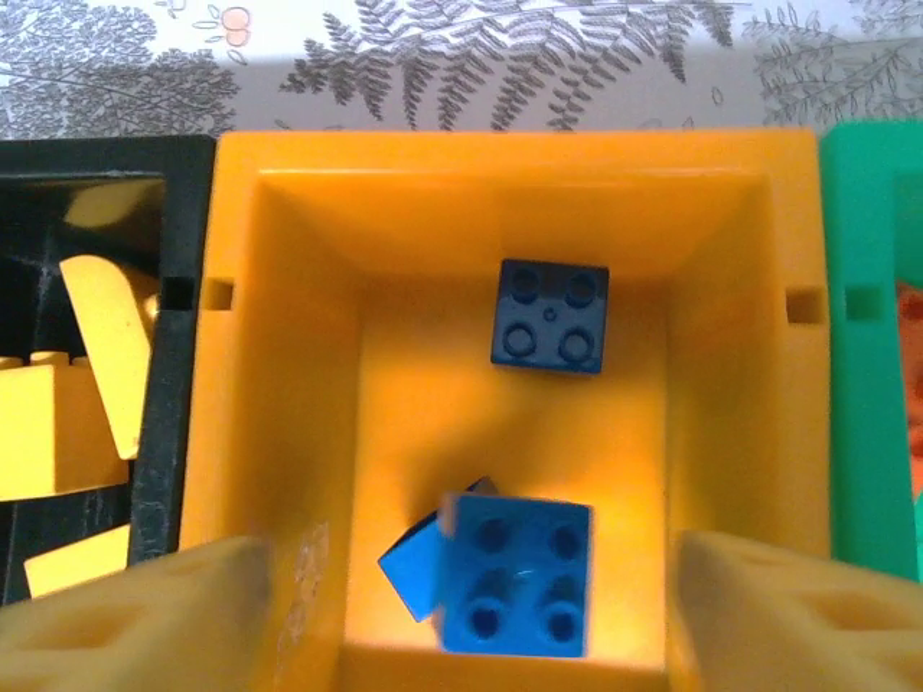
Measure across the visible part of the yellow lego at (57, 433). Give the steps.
True span ≈ 4.2 cm
Opposite edges: (48, 353), (64, 491)
Apparent span = √((64 − 48)² + (491 − 353)²) = 139 px
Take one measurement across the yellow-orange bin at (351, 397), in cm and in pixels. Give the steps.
True span ≈ 11.8 cm
Opposite edges: (192, 411), (827, 411)
Apparent span = 827 − 192 = 635 px
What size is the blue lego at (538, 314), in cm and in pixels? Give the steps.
True span ≈ 3.1 cm
Opposite edges: (496, 311), (604, 321)
Apparent span = √((604 − 496)² + (321 − 311)²) = 108 px
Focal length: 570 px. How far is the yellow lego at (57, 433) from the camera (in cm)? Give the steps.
Distance = focal length × true span ÷ apparent span = 570 × 4.2 ÷ 139 = 17.2 cm
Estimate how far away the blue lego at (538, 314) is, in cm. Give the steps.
Distance = focal length × true span ÷ apparent span = 570 × 3.1 ÷ 108 = 16.4 cm
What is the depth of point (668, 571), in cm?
16.7
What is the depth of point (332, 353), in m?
0.160
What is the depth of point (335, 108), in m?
0.201
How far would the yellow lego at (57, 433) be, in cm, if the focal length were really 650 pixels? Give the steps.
Distance = focal length × true span ÷ apparent span = 650 × 4.2 ÷ 139 = 19.6 cm
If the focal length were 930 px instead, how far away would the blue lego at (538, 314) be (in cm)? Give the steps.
Distance = focal length × true span ÷ apparent span = 930 × 3.1 ÷ 108 = 26.7 cm
